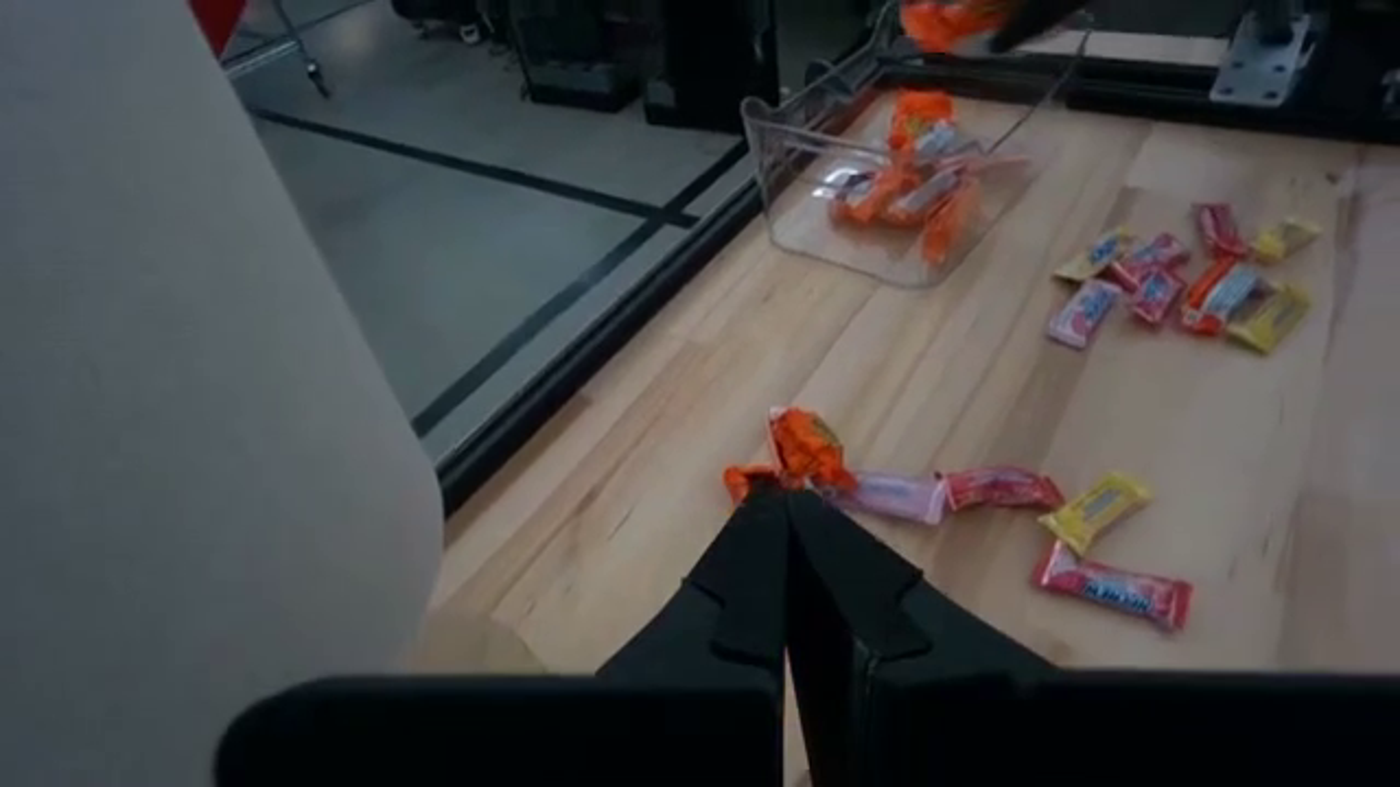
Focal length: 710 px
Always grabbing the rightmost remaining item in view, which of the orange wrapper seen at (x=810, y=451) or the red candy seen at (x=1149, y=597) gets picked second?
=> the orange wrapper
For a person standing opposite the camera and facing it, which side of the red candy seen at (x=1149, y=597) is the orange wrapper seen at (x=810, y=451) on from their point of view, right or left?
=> right
